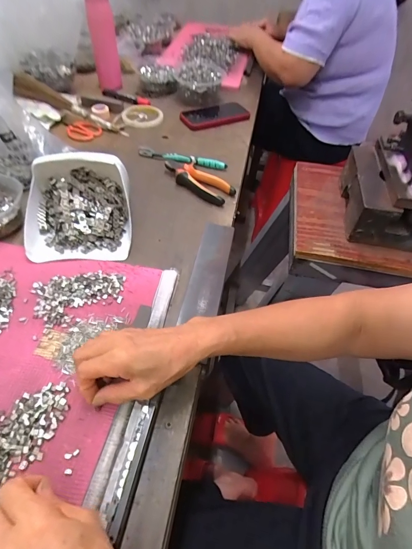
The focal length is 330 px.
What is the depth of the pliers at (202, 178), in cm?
62.5
